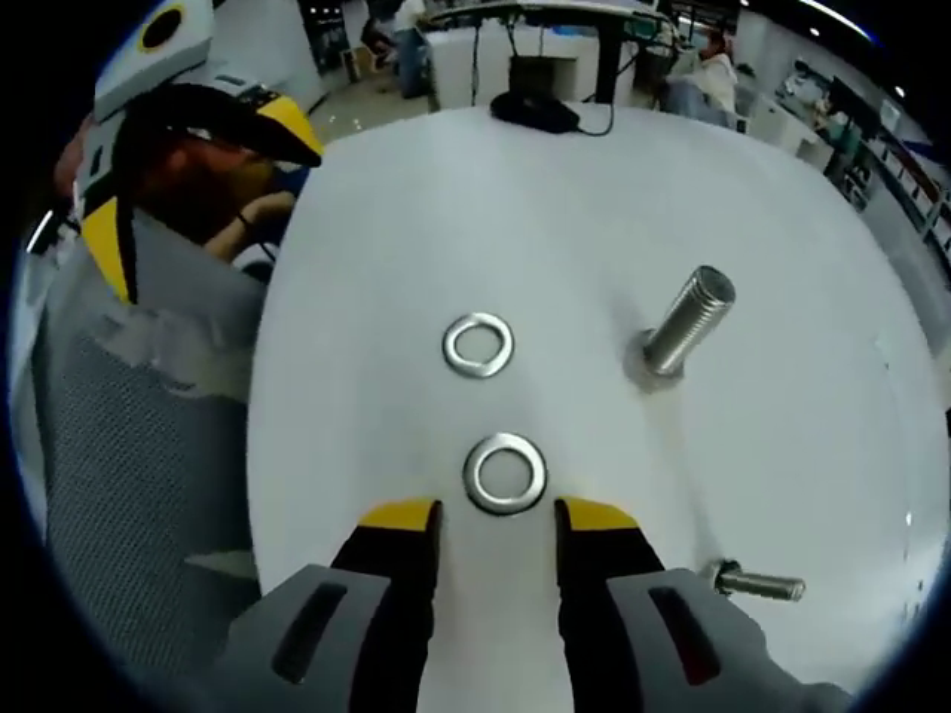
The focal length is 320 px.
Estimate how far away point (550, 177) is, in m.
0.223
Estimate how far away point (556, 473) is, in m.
0.128
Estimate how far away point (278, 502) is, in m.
0.126
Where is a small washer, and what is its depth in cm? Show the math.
Location: (502, 441)
Opposite edges: (464, 473), (546, 473)
Apparent size = 546 - 464 = 82 px
Physical size: about 3.5 cm
Distance = focal length * physical size / apparent size = 320 * 3.5 / 82 = 13.7 cm
